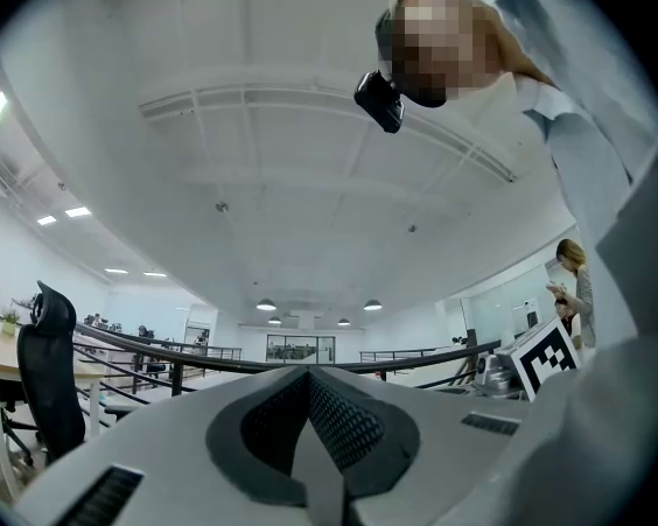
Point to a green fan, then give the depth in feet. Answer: I can't see the green fan here.
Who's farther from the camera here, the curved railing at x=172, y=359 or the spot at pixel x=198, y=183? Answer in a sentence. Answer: The spot at pixel x=198, y=183 is more distant.
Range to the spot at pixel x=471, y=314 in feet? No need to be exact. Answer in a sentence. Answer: That's 16 feet.
